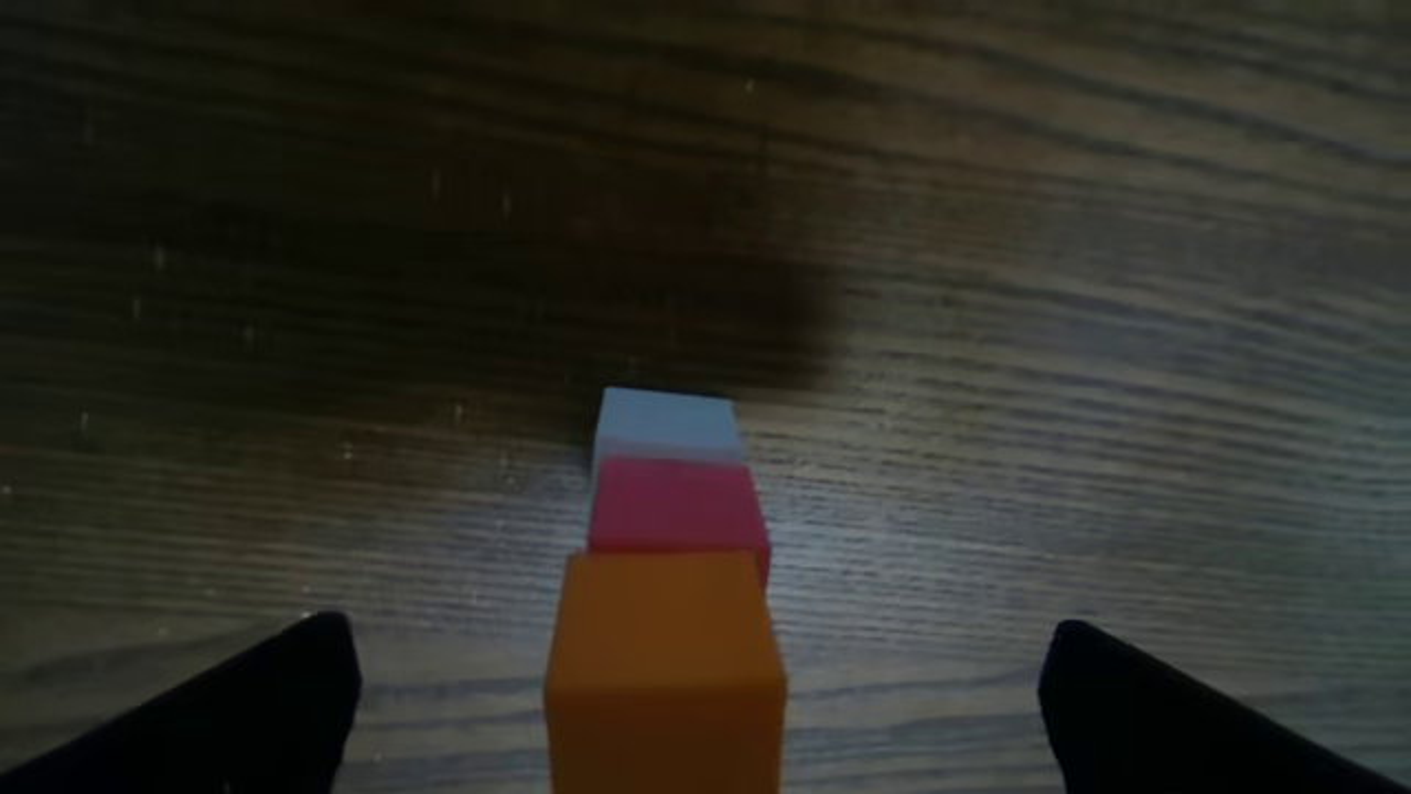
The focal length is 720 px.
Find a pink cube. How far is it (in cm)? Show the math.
Pixel: (673, 506)
Opposite edges: (596, 500), (764, 526)
Apparent size = √((764 - 596)² + (526 - 500)²) = 170 px
Actual size ≈ 2.6 cm
Depth = focal length × actual size / apparent size = 720 × 2.6 / 170 = 11.0 cm
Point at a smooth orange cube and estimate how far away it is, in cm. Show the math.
Pixel: (664, 684)
Opposite edges: (547, 672), (783, 672)
Apparent size = 783 - 547 = 236 px
Actual size ≈ 2.7 cm
Depth = focal length × actual size / apparent size = 720 × 2.7 / 236 = 8.2 cm
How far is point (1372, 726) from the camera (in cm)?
18.5
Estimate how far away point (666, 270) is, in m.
0.14
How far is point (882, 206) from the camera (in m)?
0.14
